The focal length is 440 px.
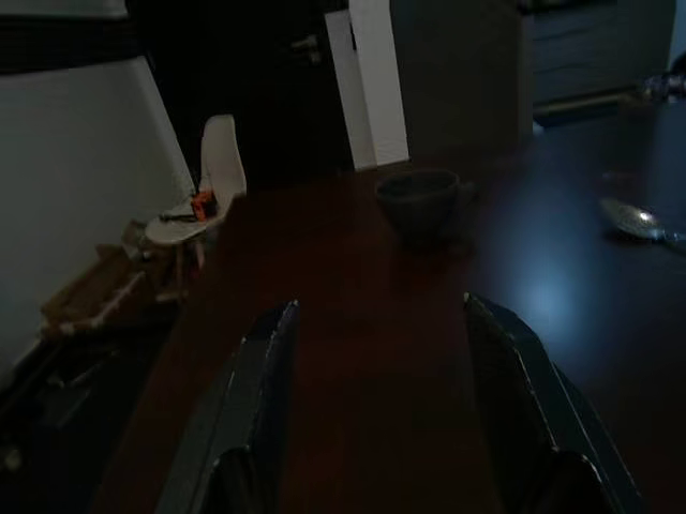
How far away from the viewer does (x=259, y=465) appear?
7.0cm

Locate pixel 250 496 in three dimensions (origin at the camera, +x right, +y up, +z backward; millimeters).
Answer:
(-15, -38, -70)

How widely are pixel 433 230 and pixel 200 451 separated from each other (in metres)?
0.423

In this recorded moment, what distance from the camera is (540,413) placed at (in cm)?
7.1

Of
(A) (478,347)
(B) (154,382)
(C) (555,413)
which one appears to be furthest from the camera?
(B) (154,382)

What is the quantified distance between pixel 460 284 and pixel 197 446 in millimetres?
354

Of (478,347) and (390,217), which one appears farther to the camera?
(390,217)

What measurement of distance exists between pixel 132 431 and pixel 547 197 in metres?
0.484

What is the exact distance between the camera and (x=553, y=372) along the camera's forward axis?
0.078m

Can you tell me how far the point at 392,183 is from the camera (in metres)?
0.502

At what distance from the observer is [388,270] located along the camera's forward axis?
1.450ft

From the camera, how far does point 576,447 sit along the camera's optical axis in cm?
6.6

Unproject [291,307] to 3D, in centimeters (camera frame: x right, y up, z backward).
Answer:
(-1.4, -1.3, -11.0)

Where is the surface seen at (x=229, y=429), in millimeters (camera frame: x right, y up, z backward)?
(-18, -27, -69)

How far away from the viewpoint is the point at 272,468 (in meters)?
0.076

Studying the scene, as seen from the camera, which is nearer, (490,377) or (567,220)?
(490,377)

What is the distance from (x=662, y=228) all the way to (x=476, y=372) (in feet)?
1.361

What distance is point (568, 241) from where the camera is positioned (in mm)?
427

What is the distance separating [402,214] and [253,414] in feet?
1.317

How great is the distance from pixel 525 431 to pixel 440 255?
38.3cm

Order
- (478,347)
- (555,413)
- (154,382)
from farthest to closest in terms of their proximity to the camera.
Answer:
1. (154,382)
2. (478,347)
3. (555,413)

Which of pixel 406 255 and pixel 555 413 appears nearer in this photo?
pixel 555 413

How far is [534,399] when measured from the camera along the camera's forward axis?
0.240ft
